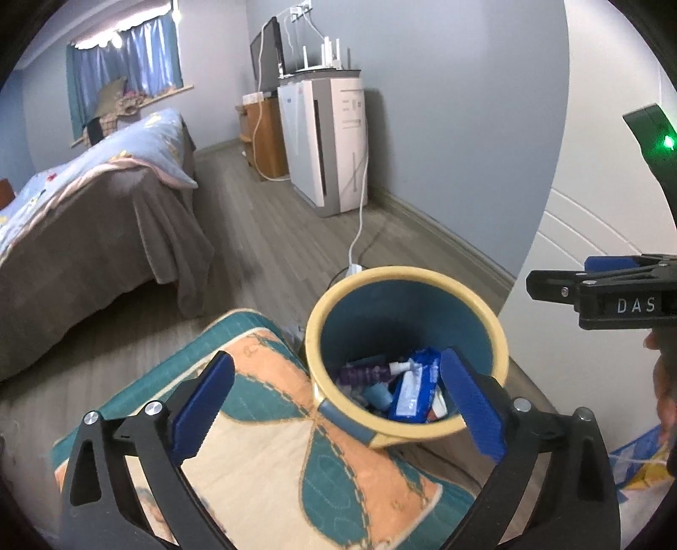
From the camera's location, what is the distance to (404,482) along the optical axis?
0.648ft

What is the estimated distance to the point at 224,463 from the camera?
0.222 meters

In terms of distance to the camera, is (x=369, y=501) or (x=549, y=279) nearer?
(x=549, y=279)

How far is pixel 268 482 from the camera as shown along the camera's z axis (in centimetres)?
20.7

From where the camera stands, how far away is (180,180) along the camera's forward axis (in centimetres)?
59.5

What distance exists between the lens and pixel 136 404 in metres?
0.256

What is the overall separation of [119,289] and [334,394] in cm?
71.2

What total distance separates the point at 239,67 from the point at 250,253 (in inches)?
105.20

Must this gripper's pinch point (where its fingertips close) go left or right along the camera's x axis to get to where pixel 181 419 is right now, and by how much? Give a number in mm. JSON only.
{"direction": "left", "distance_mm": 50}

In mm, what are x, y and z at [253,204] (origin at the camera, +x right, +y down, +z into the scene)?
(-426, -372, 1216)

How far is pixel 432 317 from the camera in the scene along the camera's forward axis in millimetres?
413

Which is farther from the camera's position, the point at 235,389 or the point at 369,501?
the point at 235,389

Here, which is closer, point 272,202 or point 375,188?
point 375,188

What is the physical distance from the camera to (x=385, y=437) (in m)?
0.214

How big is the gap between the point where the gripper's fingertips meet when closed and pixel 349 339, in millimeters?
294

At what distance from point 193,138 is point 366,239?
105.59 inches

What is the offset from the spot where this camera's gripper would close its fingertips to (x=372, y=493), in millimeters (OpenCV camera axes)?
(33, 176, 61)

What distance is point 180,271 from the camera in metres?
0.631

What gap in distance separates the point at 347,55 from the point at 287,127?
43.8 centimetres

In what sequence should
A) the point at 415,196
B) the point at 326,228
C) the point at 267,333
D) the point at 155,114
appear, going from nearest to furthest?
1. the point at 267,333
2. the point at 415,196
3. the point at 326,228
4. the point at 155,114

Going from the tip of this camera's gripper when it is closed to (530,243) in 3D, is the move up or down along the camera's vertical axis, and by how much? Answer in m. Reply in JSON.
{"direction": "up", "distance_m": 0.129}

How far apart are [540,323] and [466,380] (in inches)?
19.51

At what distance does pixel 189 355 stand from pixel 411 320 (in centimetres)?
36.0

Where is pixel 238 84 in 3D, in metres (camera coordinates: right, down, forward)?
(-1.137, -2.206, 2.172)

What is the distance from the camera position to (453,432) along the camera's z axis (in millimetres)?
208

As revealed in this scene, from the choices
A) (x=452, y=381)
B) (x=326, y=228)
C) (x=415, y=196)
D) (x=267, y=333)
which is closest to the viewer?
(x=452, y=381)

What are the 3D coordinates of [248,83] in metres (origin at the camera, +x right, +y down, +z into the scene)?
(-1.037, -2.241, 2.216)
